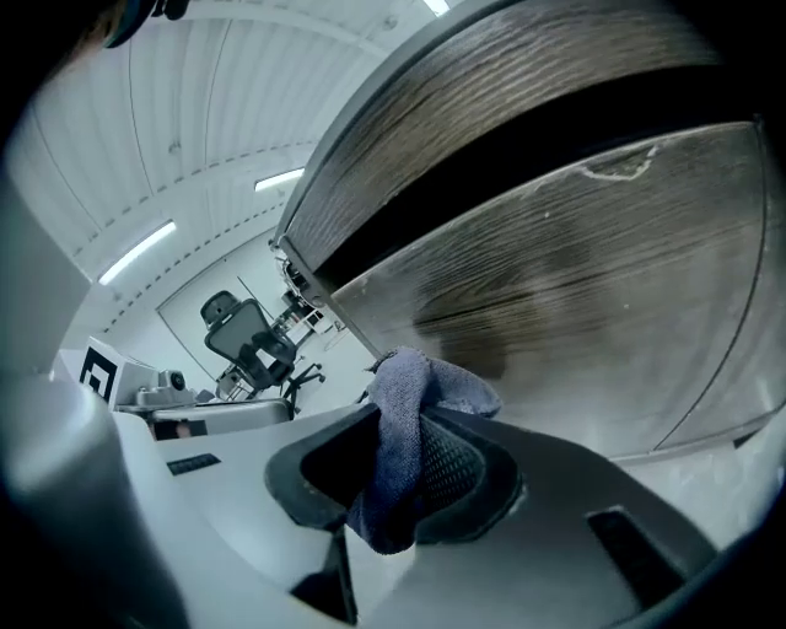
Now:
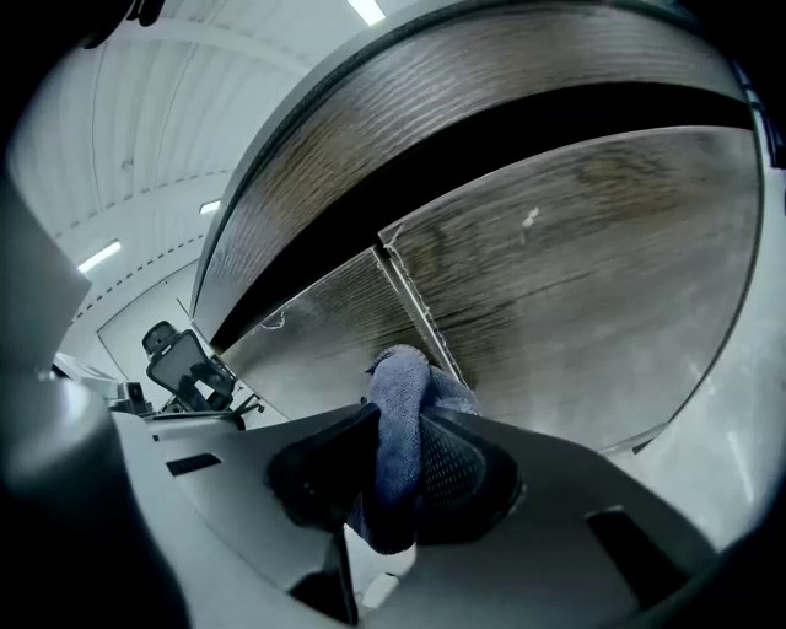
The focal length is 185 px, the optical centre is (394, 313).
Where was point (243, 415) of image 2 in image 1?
[300, 386]
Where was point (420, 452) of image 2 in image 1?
on the gripper
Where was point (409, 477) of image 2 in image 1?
on the gripper
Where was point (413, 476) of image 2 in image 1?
on the gripper
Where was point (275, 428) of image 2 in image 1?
on the gripper
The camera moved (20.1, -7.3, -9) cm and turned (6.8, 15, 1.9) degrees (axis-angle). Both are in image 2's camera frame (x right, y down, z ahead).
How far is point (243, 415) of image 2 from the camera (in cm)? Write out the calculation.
In image 1: (300, 386)
Lens distortion: too large to triangulate
Depth by eye ≈ 144.2 cm
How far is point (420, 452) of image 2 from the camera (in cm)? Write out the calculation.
In image 1: it moves with the camera, so can't triangulate
Depth by eye ≈ 8.4 cm
